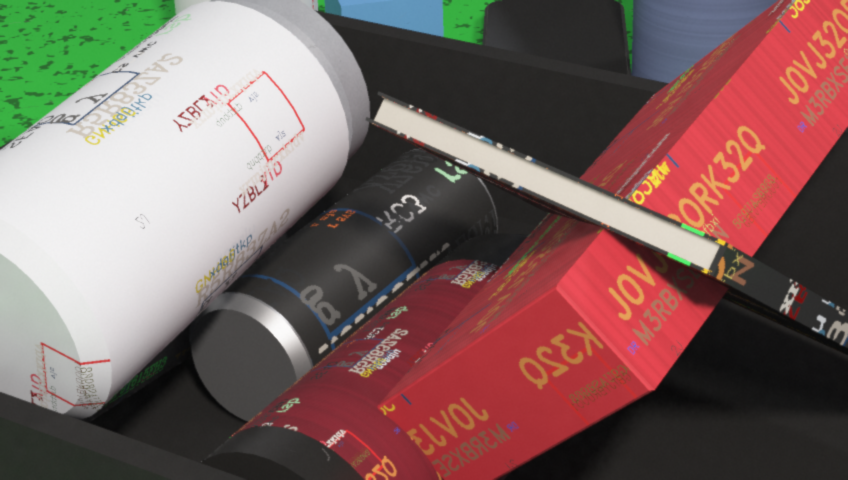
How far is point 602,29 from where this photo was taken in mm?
948

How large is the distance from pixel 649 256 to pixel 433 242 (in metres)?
0.195

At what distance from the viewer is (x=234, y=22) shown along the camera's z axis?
0.610 meters

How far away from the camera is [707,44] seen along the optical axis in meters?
0.850

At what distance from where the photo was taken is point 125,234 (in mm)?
547

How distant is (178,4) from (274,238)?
0.273m

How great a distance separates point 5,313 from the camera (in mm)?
548

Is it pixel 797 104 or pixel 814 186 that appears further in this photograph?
pixel 814 186

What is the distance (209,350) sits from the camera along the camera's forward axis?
25.47 inches

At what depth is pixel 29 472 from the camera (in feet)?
1.779

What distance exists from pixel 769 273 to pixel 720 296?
20 millimetres

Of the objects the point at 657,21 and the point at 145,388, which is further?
the point at 657,21

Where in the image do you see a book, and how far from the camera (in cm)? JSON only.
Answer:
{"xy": [622, 222], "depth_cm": 49.4}

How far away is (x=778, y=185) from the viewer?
543 millimetres

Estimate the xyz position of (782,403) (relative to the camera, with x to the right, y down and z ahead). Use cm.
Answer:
(12.6, 5.8, 65.8)

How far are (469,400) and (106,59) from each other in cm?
48.7

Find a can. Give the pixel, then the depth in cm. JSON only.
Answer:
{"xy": [334, 278], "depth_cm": 65.0}

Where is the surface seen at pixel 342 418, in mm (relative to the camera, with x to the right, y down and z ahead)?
(-24, 52, 542)
